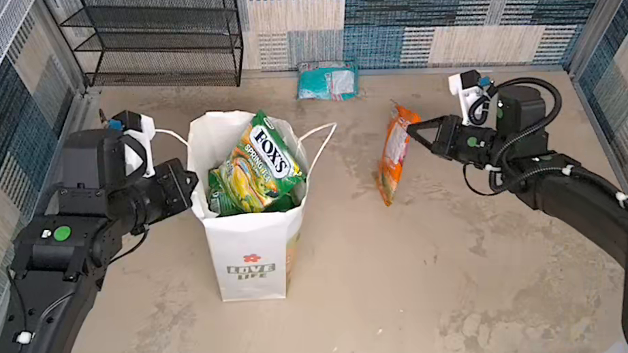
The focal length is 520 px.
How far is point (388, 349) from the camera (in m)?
0.844
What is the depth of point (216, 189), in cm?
86.2
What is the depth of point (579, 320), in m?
0.871
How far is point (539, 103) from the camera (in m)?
0.707
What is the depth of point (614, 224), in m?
0.542
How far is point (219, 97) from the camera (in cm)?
119.4
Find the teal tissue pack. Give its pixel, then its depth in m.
(312, 82), 1.187 m
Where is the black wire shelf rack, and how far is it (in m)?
(135, 8), 1.125 m
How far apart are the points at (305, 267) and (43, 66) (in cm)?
71.4
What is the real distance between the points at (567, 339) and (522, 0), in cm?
70.1
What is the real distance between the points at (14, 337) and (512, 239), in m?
0.825
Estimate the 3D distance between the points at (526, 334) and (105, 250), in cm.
69.7
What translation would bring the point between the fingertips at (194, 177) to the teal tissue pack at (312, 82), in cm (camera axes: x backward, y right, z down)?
-43.8, 17.5, -17.2
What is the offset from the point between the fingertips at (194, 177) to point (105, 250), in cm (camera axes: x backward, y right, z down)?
24.3, -3.4, 4.7
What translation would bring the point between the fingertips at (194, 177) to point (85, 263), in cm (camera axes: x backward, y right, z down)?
27.5, -3.9, 5.1
